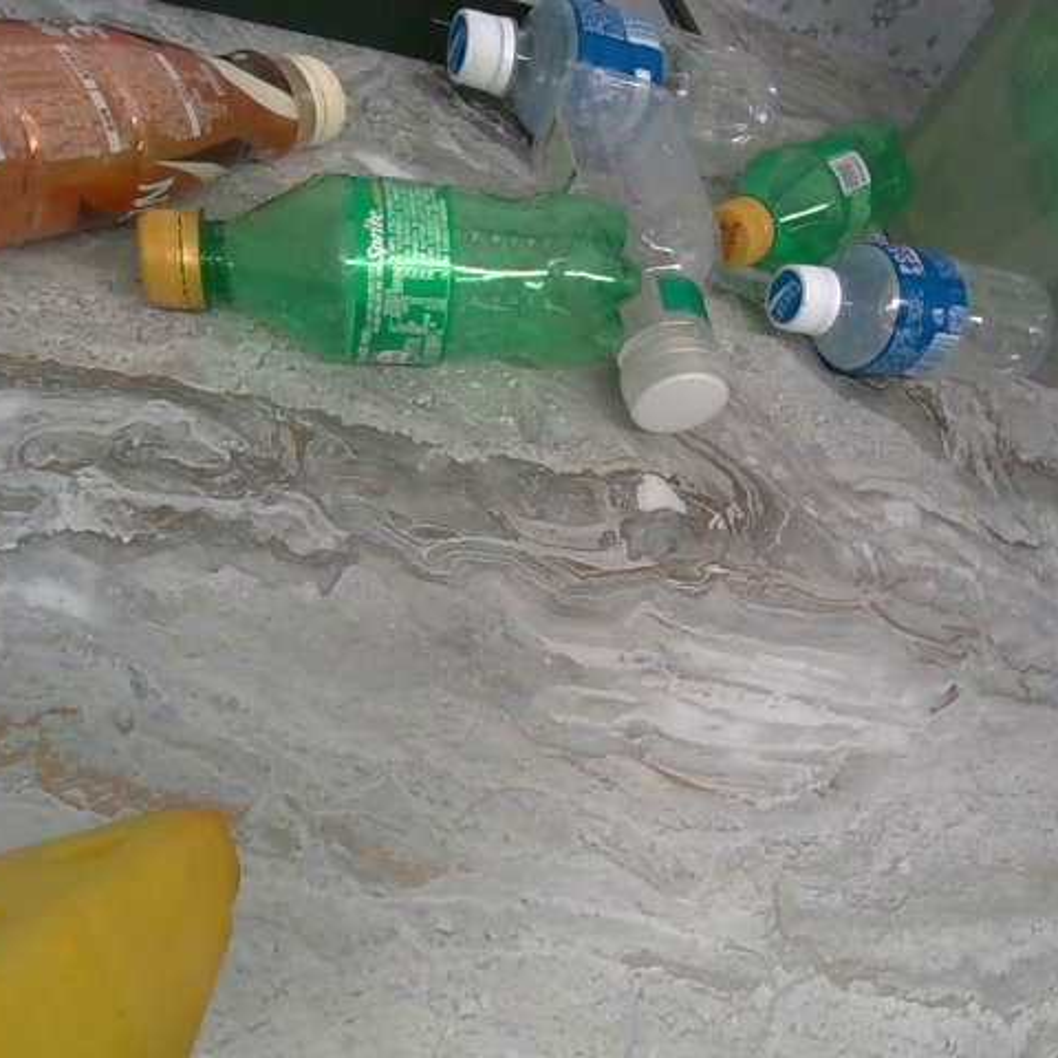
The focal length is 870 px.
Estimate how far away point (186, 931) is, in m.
0.09
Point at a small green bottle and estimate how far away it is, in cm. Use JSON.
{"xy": [818, 195], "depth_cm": 41.4}
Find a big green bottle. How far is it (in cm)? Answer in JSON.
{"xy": [444, 270], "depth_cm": 27.6}
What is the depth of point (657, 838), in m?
0.27
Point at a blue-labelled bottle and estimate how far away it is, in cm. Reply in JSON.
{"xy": [907, 309], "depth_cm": 39.6}
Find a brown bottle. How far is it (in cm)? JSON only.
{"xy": [91, 122], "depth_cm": 24.4}
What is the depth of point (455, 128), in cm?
39.8
